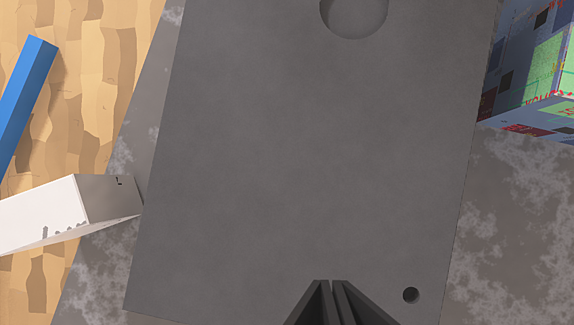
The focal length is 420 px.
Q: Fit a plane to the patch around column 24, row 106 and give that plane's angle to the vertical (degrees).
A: Roughly 0°.
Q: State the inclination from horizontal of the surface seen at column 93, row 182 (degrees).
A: Roughly 90°.
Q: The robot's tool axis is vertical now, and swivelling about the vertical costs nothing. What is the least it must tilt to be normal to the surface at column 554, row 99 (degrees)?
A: Roughly 90°.
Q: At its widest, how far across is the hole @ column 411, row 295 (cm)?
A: Roughly 0.8 centimetres.
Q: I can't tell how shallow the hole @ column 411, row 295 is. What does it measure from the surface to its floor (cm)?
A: Roughly 0.8 centimetres.
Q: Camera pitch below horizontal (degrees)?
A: Roughly 85°.
